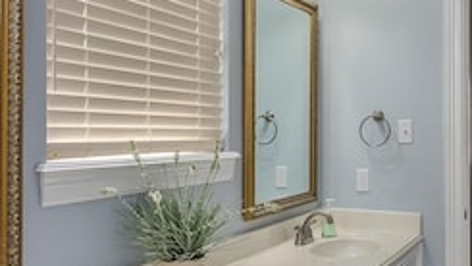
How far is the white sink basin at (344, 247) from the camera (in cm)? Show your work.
Opposite edges: (310, 248), (378, 249)
Real size ≈ 29.8 cm
Size in pixels = sqrt((378 - 310)^2 + (249 - 248)^2) = 68 px
Focal length ≈ 600 px
Distance = focal length * real size / size in pixels = 600 * 29.8 / 68 = 262.9 cm
